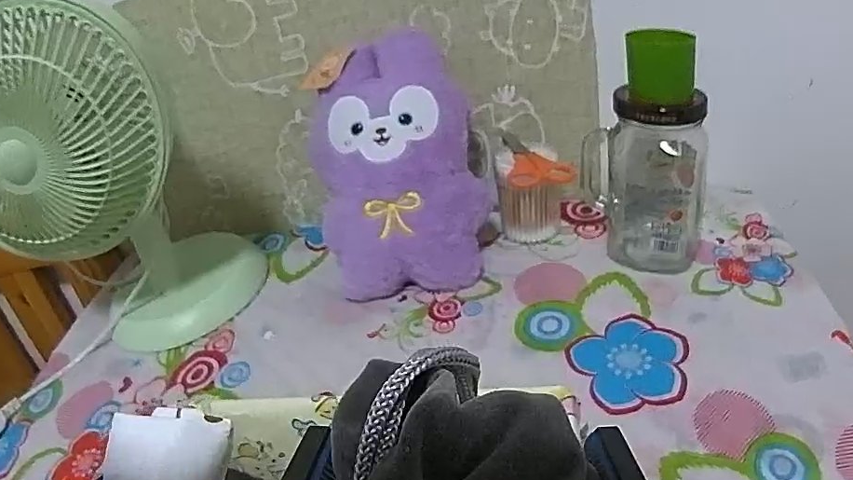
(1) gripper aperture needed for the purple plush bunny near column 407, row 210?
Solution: Around 120 mm across.
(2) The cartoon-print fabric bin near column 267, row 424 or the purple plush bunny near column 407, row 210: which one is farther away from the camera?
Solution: Probably the purple plush bunny.
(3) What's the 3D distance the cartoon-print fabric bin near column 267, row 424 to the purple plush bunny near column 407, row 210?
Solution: Best guess: 228 mm.
